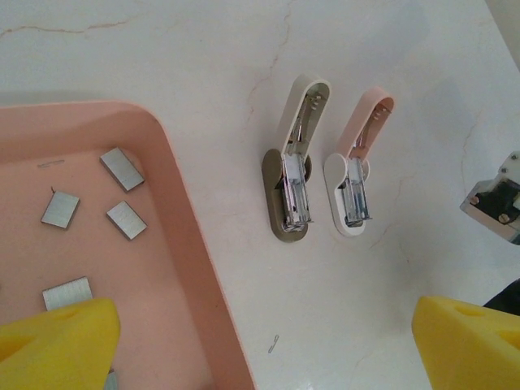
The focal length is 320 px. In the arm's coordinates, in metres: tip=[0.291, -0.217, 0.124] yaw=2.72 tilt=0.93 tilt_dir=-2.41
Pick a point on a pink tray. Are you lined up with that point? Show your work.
Pink tray: pixel (183, 244)
Going straight down, the gripper lands at: (176, 316)
Error right in the picture ~ -0.006 m (as if seen from straight overhead; perspective puts the point's pixel right of the landing spot)
Error up in the picture ~ 0.037 m
Picture right, in the arm's axes = (cos(yaw), sin(yaw)) = (cos(2.72), sin(2.72)) = (-0.912, 0.409)
Picture up, in the arm's axes = (-sin(yaw), cos(yaw)) = (-0.409, -0.912)
Move = error right * picture right + error up * picture up = -0.006 * (-0.912, 0.409) + 0.037 * (-0.409, -0.912) = (-0.010, -0.036) m
New position = tip + move = (0.291, -0.217) + (-0.010, -0.036) = (0.281, -0.253) m
Distance to move = sqrt((-0.010)**2 + (-0.036)**2) = 0.037 m
Lined up (within 0.02 m)? 0.037 >= 0.02, so no
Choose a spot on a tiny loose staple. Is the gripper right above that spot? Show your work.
Tiny loose staple: pixel (274, 344)
Going straight down, the gripper lands at: (176, 316)
Error right in the picture ~ 0.065 m
Error up in the picture ~ -0.017 m
Picture right, in the arm's axes = (cos(yaw), sin(yaw)) = (cos(2.72), sin(2.72)) = (-0.912, 0.409)
Picture up, in the arm's axes = (-sin(yaw), cos(yaw)) = (-0.409, -0.912)
Move = error right * picture right + error up * picture up = 0.065 * (-0.912, 0.409) + (-0.017) * (-0.409, -0.912) = (-0.052, 0.042) m
New position = tip + move = (0.291, -0.217) + (-0.052, 0.042) = (0.239, -0.175) m
Distance to move = sqrt((-0.052)**2 + 0.042**2) = 0.067 m
Lined up (within 0.02 m)? 0.067 >= 0.02, so no
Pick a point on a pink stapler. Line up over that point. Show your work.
Pink stapler: pixel (355, 175)
Going straight down, the gripper lands at: (176, 316)
Error right in the picture ~ 0.128 m
Error up in the picture ~ 0.106 m
Picture right, in the arm's axes = (cos(yaw), sin(yaw)) = (cos(2.72), sin(2.72)) = (-0.912, 0.409)
Picture up, in the arm's axes = (-sin(yaw), cos(yaw)) = (-0.409, -0.912)
Move = error right * picture right + error up * picture up = 0.128 * (-0.912, 0.409) + 0.106 * (-0.409, -0.912) = (-0.160, -0.044) m
New position = tip + move = (0.291, -0.217) + (-0.160, -0.044) = (0.131, -0.261) m
Distance to move = sqrt((-0.160)**2 + (-0.044)**2) = 0.166 m
Lined up before the move (within 0.02 m)? 0.166 >= 0.02, so no
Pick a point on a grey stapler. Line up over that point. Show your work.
Grey stapler: pixel (292, 183)
Going straight down, the gripper lands at: (176, 316)
Error right in the picture ~ 0.067 m
Error up in the picture ~ 0.087 m
Picture right, in the arm's axes = (cos(yaw), sin(yaw)) = (cos(2.72), sin(2.72)) = (-0.912, 0.409)
Picture up, in the arm's axes = (-sin(yaw), cos(yaw)) = (-0.409, -0.912)
Move = error right * picture right + error up * picture up = 0.067 * (-0.912, 0.409) + 0.087 * (-0.409, -0.912) = (-0.097, -0.052) m
New position = tip + move = (0.291, -0.217) + (-0.097, -0.052) = (0.194, -0.269) m
Distance to move = sqrt((-0.097)**2 + (-0.052)**2) = 0.110 m
Lined up before the move (within 0.02 m)? 0.110 >= 0.02, so no
